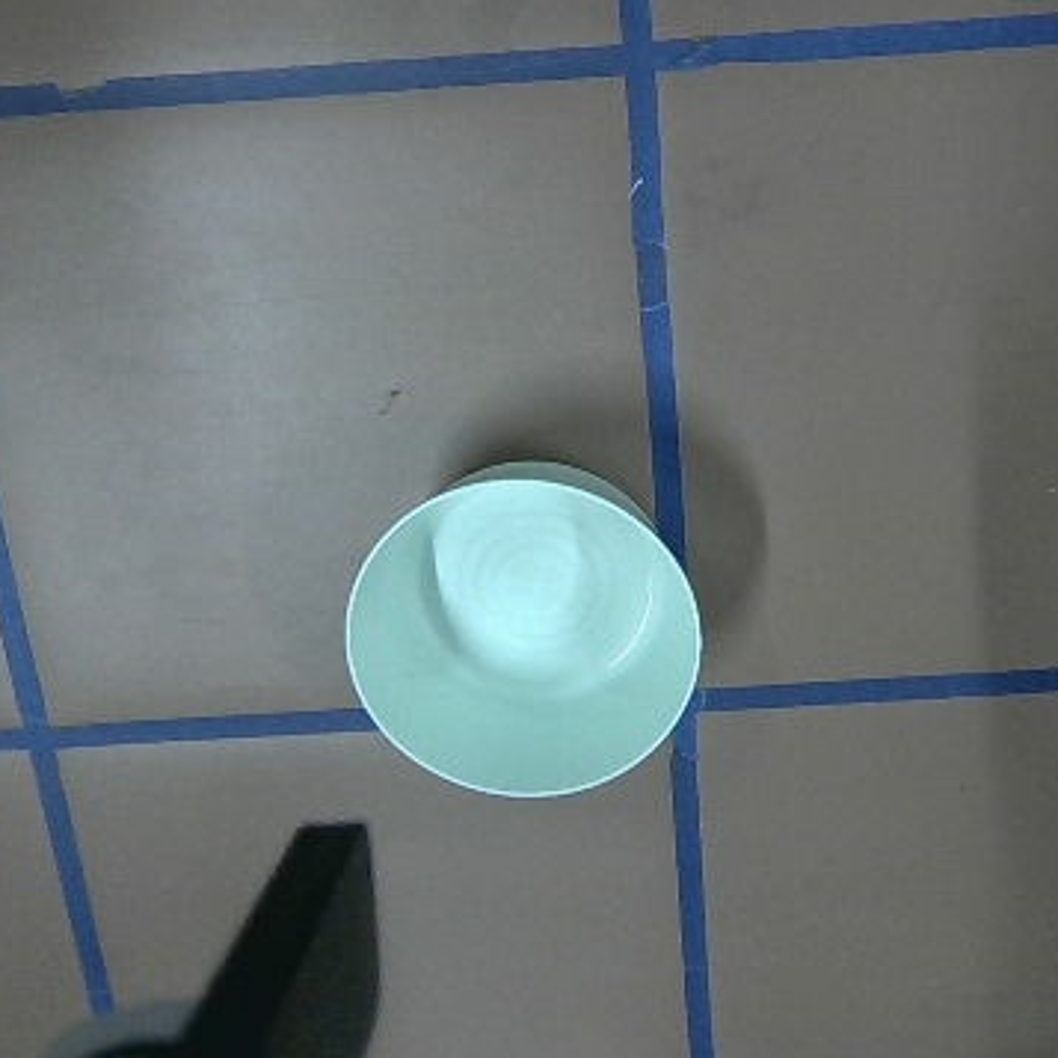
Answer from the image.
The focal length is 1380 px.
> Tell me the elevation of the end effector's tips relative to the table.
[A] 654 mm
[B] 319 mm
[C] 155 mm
B
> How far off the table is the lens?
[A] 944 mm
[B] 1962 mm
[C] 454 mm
C
